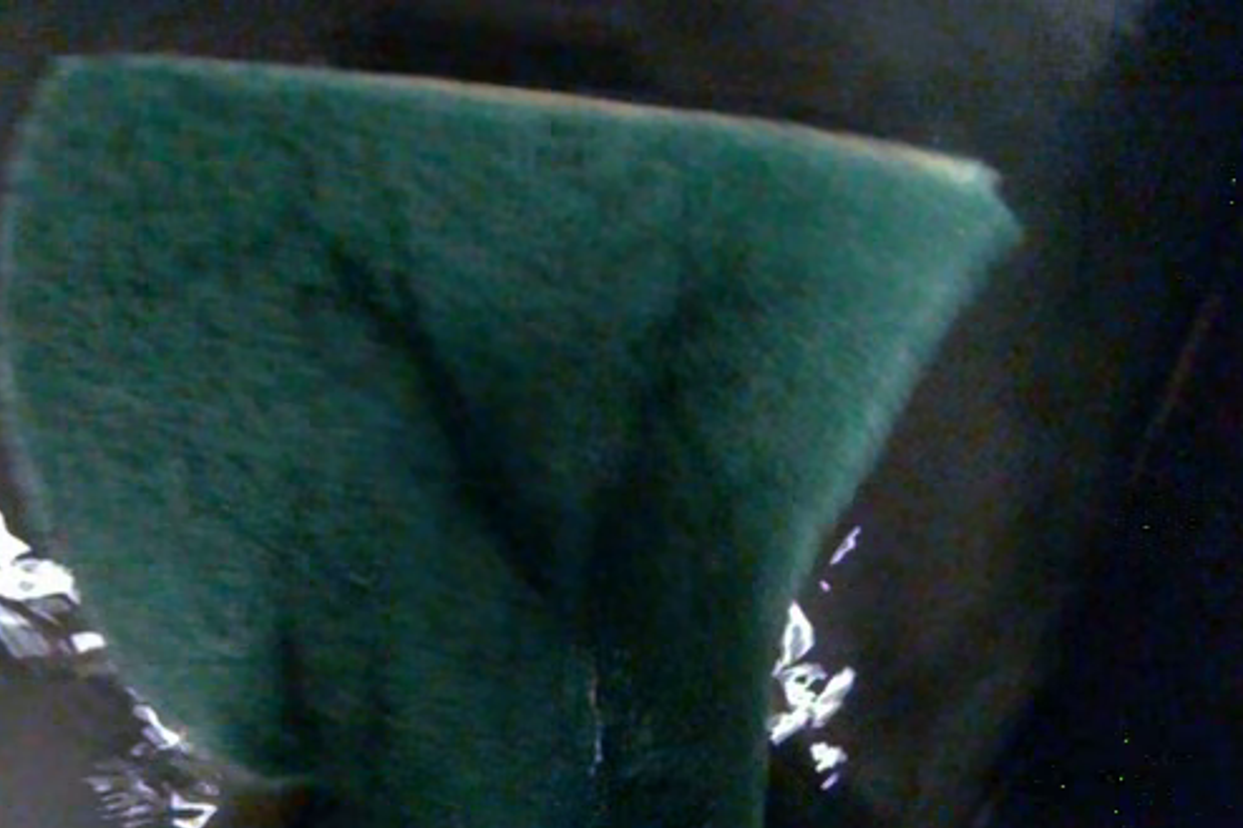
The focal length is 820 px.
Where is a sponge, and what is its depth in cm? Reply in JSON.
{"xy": [464, 348], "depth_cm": 8.9}
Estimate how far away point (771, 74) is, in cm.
8.8
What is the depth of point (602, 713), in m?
0.094
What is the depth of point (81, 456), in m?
0.088
